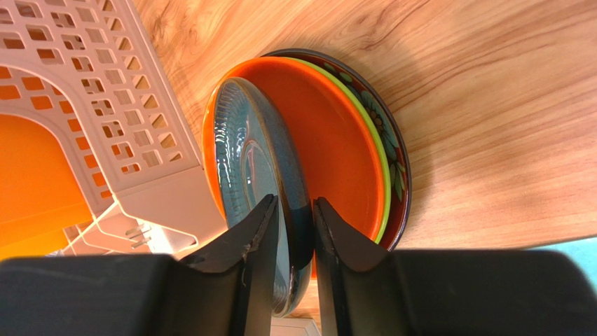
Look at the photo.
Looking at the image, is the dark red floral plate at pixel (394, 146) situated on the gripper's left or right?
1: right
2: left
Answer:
1
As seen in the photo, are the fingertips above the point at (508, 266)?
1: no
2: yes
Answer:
2
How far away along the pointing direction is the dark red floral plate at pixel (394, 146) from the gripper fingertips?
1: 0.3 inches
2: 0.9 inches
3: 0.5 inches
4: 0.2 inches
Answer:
2
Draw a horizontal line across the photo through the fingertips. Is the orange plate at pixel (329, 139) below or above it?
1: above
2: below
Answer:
1
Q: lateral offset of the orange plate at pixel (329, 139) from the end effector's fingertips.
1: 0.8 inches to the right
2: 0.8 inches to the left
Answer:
1
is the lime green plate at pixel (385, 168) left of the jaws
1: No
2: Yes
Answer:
1
